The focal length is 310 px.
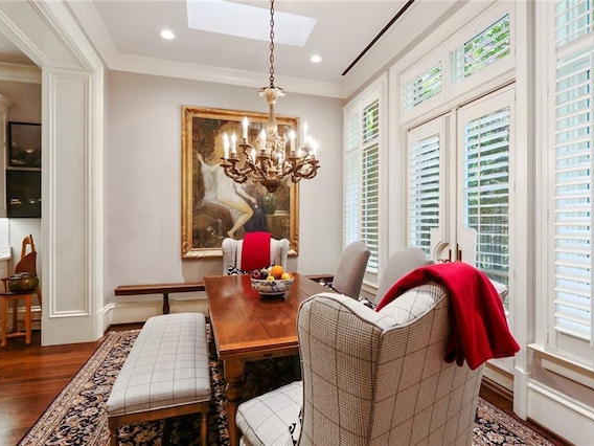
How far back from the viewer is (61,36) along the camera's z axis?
260cm

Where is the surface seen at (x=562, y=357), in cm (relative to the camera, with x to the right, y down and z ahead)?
(145, 74, 167)

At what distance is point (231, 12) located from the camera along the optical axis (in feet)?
10.2

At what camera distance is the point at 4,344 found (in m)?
3.15

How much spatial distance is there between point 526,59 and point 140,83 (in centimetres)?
384

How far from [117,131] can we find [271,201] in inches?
77.9

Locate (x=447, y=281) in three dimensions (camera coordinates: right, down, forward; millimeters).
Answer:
(390, 151, 799)

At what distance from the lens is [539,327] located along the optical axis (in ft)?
5.96

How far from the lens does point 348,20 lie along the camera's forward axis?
295 centimetres

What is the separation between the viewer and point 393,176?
3.25m

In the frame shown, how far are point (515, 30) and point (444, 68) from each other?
2.14 feet

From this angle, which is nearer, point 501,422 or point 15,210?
point 501,422

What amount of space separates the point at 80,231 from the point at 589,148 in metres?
4.12

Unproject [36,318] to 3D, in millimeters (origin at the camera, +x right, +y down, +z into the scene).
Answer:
(-2949, 1084, 3617)

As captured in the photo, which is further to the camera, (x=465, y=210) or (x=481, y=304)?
(x=465, y=210)

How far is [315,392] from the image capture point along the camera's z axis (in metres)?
0.88

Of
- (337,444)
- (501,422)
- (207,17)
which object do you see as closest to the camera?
(337,444)

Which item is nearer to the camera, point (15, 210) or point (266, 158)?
point (266, 158)

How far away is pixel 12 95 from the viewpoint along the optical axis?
3.65 metres

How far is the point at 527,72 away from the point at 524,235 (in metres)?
0.98

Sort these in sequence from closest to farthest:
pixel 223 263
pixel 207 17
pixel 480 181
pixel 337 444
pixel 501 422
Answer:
pixel 337 444
pixel 501 422
pixel 480 181
pixel 207 17
pixel 223 263

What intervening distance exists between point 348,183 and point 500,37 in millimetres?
2417

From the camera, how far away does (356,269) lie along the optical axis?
2.47m
